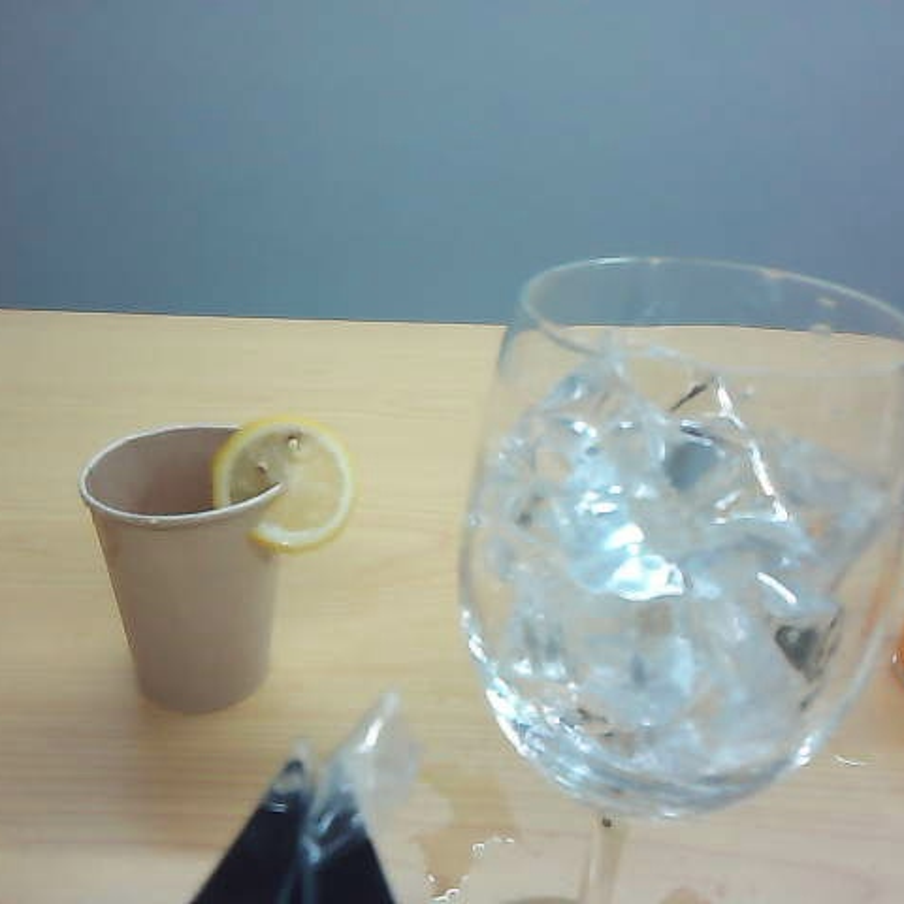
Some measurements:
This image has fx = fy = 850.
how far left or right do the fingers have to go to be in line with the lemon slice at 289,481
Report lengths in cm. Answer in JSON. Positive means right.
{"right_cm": -3.0}

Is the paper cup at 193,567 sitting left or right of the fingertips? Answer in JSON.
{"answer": "left"}

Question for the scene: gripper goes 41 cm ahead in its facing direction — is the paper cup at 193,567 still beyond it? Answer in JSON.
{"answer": false}

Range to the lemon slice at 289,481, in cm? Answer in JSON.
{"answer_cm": 30.1}

